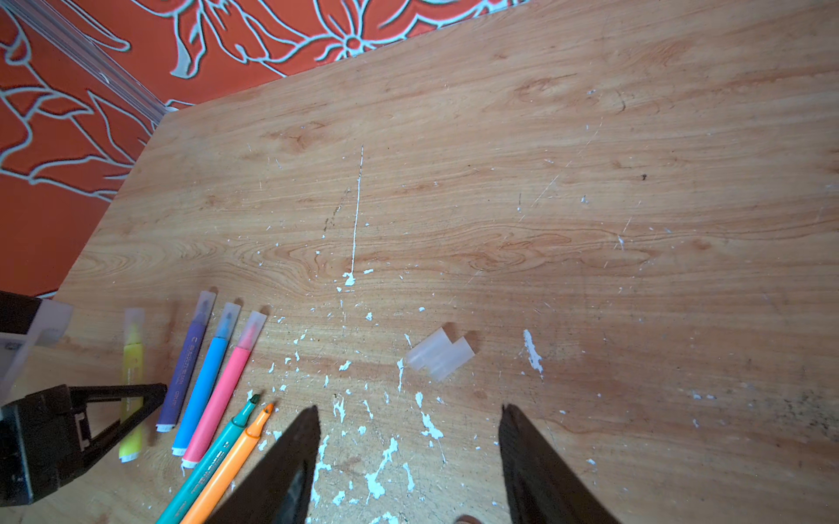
**Question:** Which vertical direction in the image leads the gripper toward the green pen at x=213, y=457?
**Answer:** down

**Question:** Is the white paint flecks at x=377, y=480 to the left of the robot's fingers? Reply YES or NO.
**Answer:** YES.

**Question:** Judging by the picture, is the gripper right of the green pen at x=213, y=457 or left of it?
**Answer:** right

